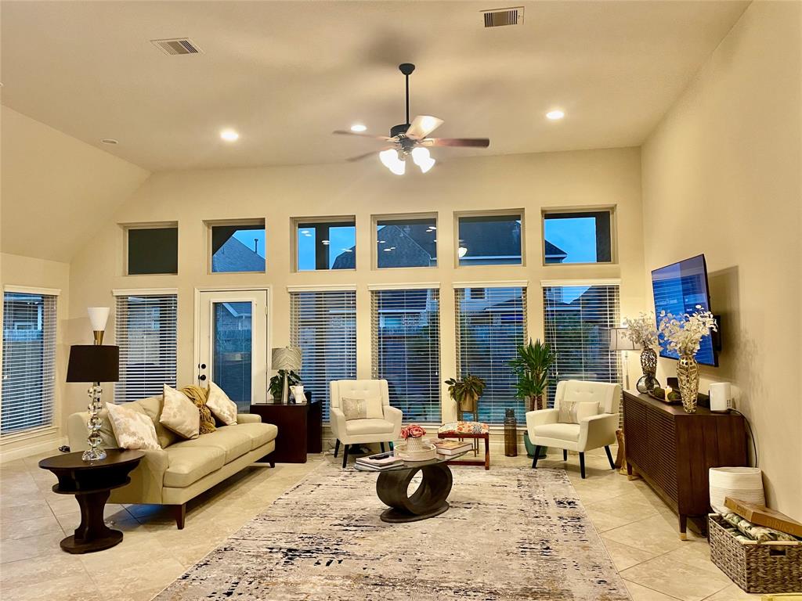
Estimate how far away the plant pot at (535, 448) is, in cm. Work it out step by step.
Opposite edges: (523, 437), (546, 456)
Real size ≈ 33.7 cm
Size in the image = √((546 - 523)² + (456 - 437)²) = 30 px
Focal length ≈ 600 px
Distance from the camera = focal length · real size / size in the image = 600 · 33.7 / 30 = 674.0 cm
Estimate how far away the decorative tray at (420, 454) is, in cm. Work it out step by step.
Opposite edges: (393, 452), (436, 452)
Real size ≈ 32.9 cm
Size in the image = 436 - 393 = 43 px
Distance from the camera = focal length · real size / size in the image = 600 · 32.9 / 43 = 459.1 cm
